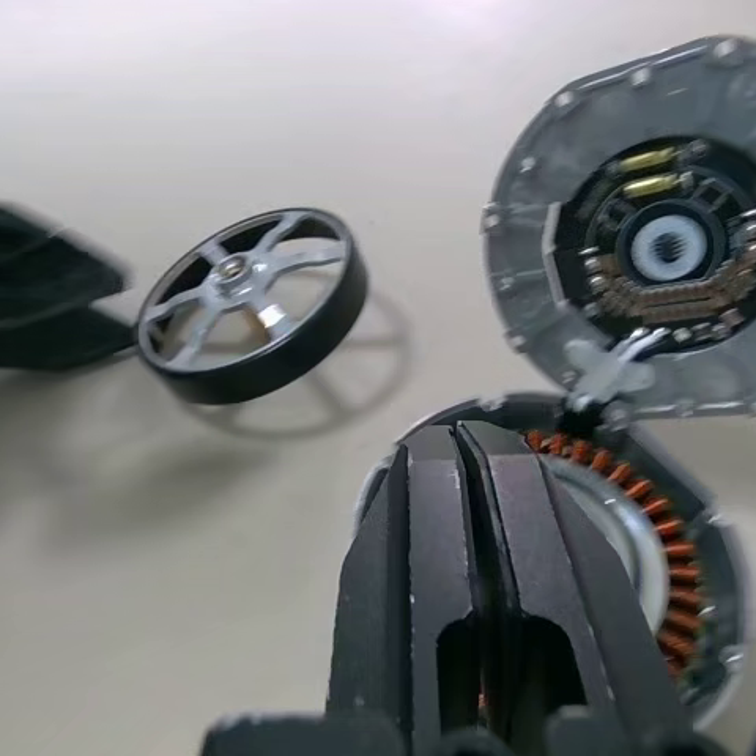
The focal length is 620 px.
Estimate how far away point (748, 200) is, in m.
0.135
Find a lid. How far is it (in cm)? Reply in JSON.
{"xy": [685, 221], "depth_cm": 14.4}
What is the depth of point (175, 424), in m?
0.217
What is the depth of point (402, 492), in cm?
7.7
